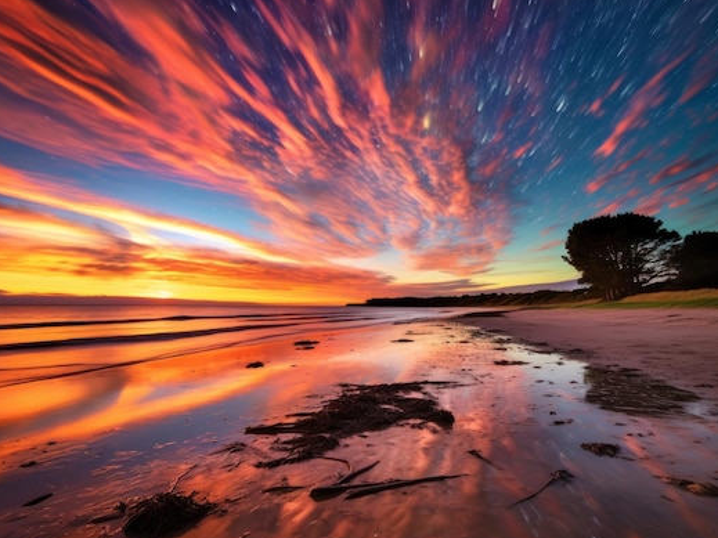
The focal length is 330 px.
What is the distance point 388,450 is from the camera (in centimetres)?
442

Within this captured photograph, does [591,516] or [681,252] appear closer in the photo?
[591,516]

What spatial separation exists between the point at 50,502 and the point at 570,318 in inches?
1428

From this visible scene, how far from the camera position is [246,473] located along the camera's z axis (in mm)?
3859

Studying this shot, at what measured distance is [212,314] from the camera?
248 ft

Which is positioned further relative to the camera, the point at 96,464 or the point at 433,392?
the point at 433,392

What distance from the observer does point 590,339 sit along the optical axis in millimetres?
16191

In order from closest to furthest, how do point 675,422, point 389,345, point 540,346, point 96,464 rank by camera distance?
point 96,464
point 675,422
point 540,346
point 389,345

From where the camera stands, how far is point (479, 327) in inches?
1131

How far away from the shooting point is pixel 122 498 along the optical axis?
11.1ft

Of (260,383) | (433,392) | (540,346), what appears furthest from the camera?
(540,346)

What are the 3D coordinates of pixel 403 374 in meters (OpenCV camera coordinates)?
(1.22, 3.06, 9.68)

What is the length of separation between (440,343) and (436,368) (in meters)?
7.05

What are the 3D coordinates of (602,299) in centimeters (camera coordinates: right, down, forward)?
(4067, 537, 5892)

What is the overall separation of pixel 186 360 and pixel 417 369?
10.3 metres

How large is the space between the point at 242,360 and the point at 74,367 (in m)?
6.89

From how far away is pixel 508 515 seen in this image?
293 cm

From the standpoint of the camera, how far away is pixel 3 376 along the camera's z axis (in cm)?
1146

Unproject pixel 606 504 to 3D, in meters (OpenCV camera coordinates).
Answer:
(2.16, 2.08, 3.06)

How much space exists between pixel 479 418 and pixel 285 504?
363 cm

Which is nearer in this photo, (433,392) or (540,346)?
(433,392)

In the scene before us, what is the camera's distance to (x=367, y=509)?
3.06 metres

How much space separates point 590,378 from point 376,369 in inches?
216
